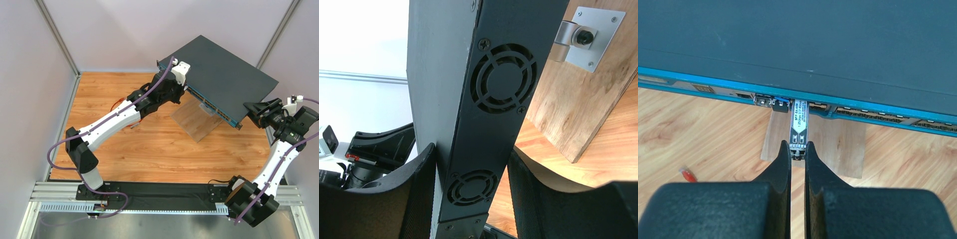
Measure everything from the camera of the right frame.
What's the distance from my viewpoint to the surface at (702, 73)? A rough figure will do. 14 centimetres
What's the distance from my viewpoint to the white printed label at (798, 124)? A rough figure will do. 14 centimetres
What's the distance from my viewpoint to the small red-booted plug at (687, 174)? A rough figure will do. 41 centimetres
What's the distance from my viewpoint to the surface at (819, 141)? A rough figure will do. 43 centimetres
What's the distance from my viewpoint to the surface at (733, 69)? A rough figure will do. 15 centimetres
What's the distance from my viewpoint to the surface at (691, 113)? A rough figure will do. 45 centimetres
